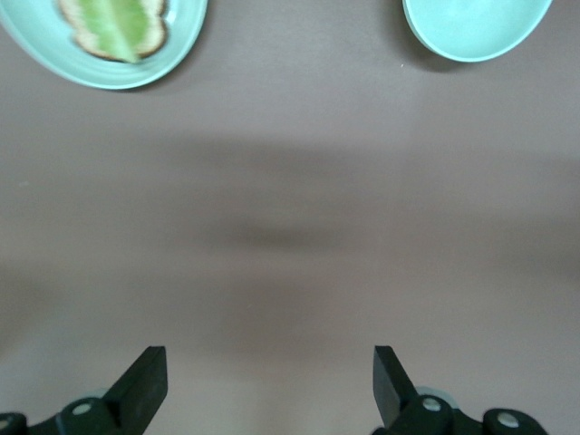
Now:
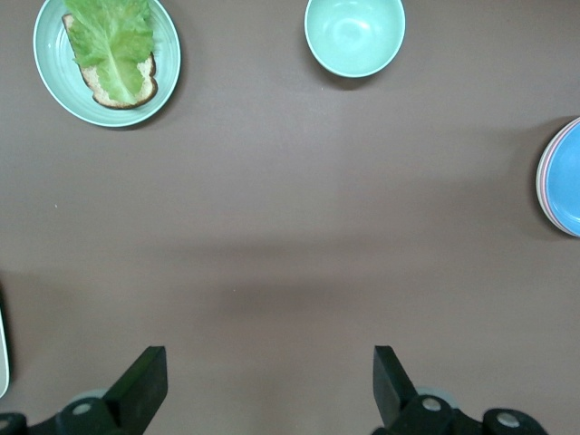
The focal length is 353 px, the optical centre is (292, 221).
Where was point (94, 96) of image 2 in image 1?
[75, 36]
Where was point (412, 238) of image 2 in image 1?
[474, 268]
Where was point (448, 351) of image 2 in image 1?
[482, 388]
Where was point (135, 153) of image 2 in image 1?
[133, 126]
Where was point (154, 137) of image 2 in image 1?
[161, 106]
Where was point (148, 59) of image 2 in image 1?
out of view
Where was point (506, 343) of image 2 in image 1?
[548, 386]
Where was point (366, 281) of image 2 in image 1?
[409, 310]
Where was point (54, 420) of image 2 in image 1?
on the gripper
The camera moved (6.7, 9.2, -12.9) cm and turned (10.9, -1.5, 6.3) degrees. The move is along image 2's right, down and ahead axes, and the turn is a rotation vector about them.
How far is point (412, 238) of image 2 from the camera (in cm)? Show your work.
Match in image 1: (474, 268)
Lens distortion: small
Corrected for the turn = (474, 268) rotated by (-10.9, 1.5, -6.3) degrees = (502, 318)
Parallax in x = 502 − 412 = 90 px
Pixels from centre = 502 − 292 = 210 px
Depth = (focal length × move right − pixels from centre × move ahead) / parallax = (353 × 6.7 − 210 × (-12.9)) / 90 = (2365.1 − (-2709)) / 90 = 5074.1 / 90 = 56.4 cm
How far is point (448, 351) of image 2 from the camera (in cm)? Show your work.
Match in image 1: (482, 388)
Lens distortion: small
Corrected for the turn = (482, 388) rotated by (-10.9, 1.5, -6.3) degrees = (540, 456)
Parallax in y = 456 − 351 = 105 px
Pixels from centre = 456 − 221 = 235 px
Depth = (focal length × move down − pixels from centre × move ahead) / parallax = (353 × 9.2 − 235 × (-12.9)) / 105 = (3247.6 − (-3031.5)) / 105 = 6279.1 / 105 = 59.8 cm
